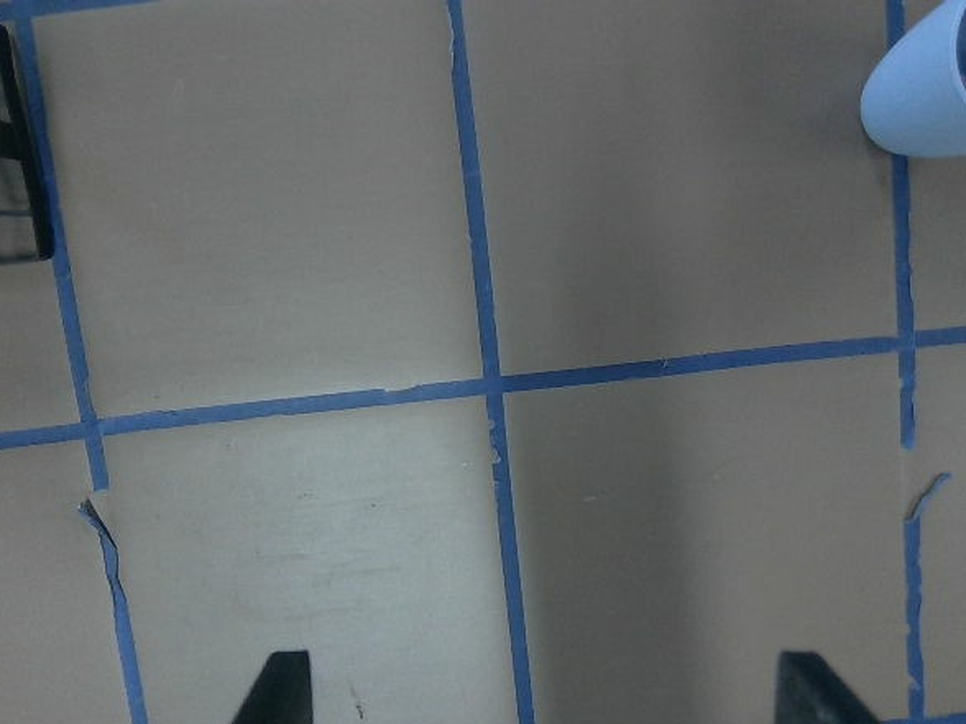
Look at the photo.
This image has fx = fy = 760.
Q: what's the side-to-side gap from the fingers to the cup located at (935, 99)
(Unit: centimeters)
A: Right: 19 cm
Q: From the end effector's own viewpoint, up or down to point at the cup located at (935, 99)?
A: Up
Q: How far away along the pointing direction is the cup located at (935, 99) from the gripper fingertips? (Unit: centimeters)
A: Approx. 20 cm
